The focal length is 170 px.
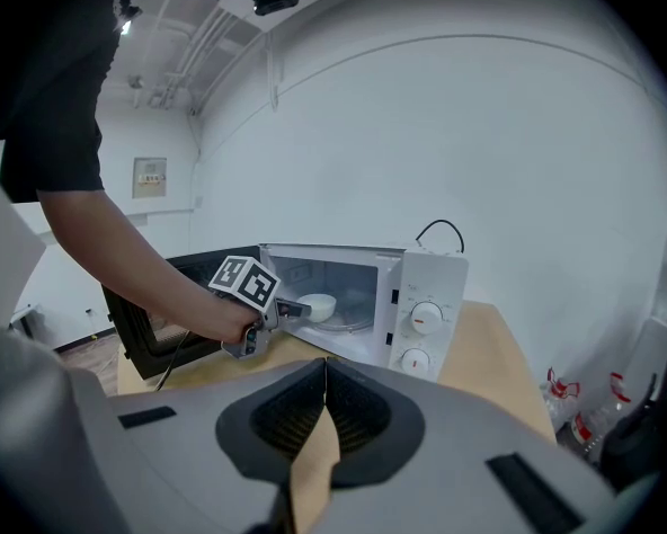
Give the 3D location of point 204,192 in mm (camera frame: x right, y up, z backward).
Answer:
(-1594, 946, -1711)

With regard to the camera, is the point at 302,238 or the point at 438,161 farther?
the point at 302,238

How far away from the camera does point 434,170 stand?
1.982 ft

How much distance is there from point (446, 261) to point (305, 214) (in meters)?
0.915

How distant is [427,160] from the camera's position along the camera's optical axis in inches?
23.92

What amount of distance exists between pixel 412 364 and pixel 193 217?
2.773 meters

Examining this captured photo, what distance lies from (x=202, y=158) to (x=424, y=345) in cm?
285.2

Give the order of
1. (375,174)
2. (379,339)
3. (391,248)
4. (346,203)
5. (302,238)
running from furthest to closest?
(302,238), (346,203), (375,174), (379,339), (391,248)

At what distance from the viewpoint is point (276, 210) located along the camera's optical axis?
43.40 inches

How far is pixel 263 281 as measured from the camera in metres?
0.249

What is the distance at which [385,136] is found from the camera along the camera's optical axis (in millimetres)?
670

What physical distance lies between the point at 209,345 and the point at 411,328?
0.408 meters

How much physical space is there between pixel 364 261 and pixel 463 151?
718 mm

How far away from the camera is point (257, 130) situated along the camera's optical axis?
3.562ft

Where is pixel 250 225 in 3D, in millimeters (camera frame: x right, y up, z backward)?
(-674, 340, -1286)

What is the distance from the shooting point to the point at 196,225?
1.963 meters

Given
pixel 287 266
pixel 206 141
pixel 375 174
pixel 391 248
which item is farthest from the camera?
pixel 206 141

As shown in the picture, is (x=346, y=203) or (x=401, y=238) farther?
(x=346, y=203)

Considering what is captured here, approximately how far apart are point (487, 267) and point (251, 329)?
0.829 meters

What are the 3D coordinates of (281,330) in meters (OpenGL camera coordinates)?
(-0.144, -0.176, -0.439)

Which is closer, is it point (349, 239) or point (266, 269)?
point (266, 269)

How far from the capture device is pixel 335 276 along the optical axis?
61.7cm

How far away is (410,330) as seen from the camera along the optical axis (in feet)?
0.693
